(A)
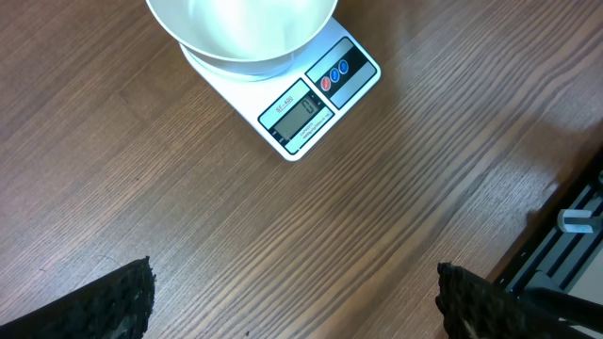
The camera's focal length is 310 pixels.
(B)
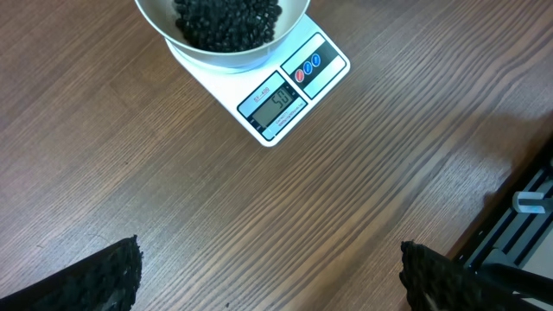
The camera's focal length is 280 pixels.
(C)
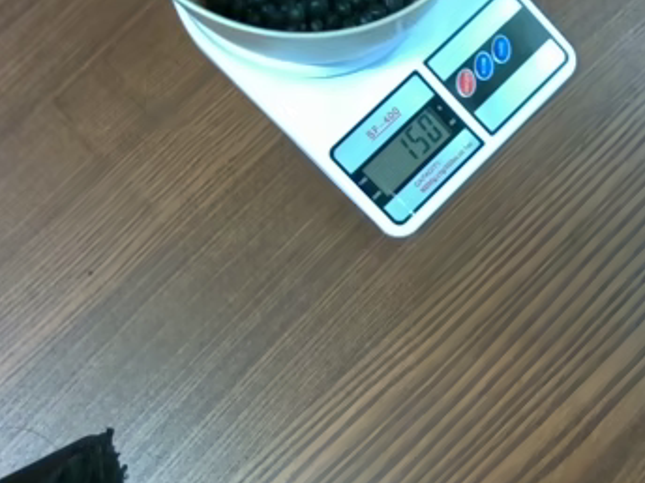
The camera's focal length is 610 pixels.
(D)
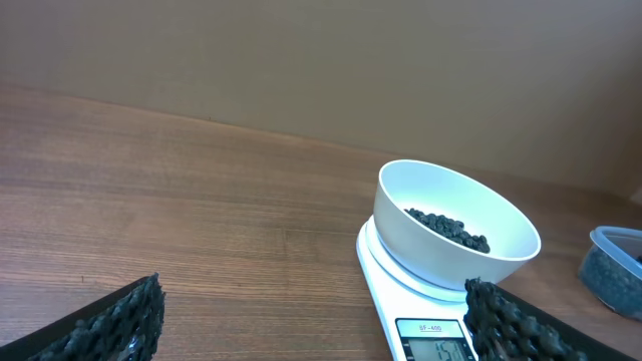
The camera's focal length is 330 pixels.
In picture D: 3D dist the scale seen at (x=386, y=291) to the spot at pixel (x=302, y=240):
11.4cm
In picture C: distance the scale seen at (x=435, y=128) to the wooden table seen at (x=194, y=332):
17.0cm
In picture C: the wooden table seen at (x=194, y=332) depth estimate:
33.9cm
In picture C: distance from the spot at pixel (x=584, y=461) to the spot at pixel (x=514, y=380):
6.0cm
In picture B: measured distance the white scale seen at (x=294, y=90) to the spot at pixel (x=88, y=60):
24.9cm
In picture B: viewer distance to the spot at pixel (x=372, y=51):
37.0cm
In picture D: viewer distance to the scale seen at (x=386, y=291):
31.1cm
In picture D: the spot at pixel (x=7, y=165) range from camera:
35.2cm
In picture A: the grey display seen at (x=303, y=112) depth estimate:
33.0cm
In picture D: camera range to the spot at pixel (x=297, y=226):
39.8cm
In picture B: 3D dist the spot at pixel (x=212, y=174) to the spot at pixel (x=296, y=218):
11.3cm
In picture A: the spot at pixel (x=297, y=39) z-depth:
31.1cm
